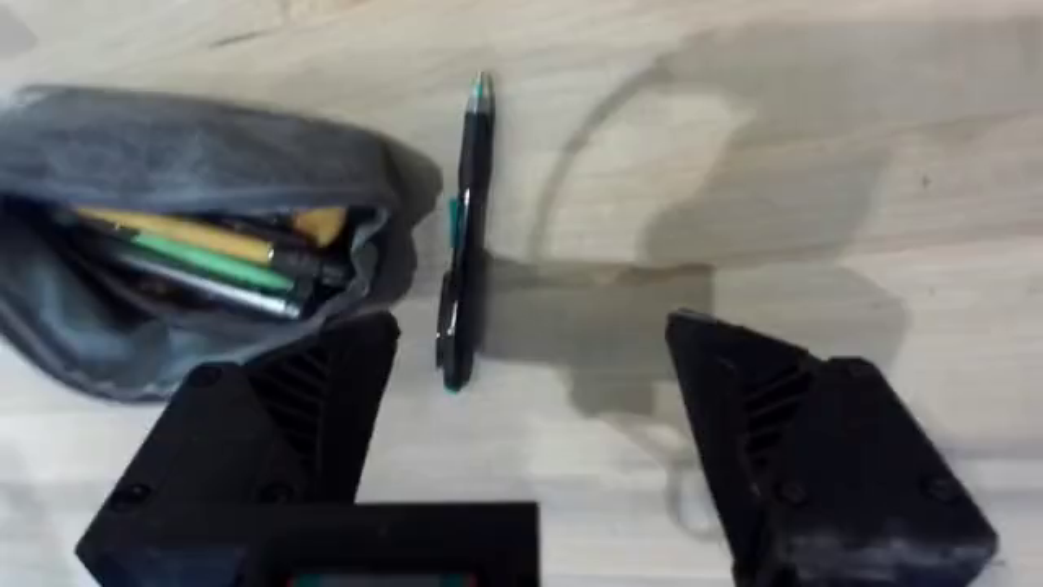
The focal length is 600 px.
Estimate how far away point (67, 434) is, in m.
0.371
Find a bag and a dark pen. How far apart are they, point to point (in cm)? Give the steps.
Bag: pixel (180, 163), depth ≈ 21.4 cm
Dark pen: pixel (462, 229), depth ≈ 26.5 cm
Gap in the image plane ≈ 9.8 cm
Depth gap = 26.5 − 21.4 = 5.1 cm
Distance = √(gap in the image plane² + depth gap²) = √(9.8² + 5.1²) = 11.0 cm
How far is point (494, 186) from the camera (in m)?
0.266
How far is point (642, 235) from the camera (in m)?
0.254
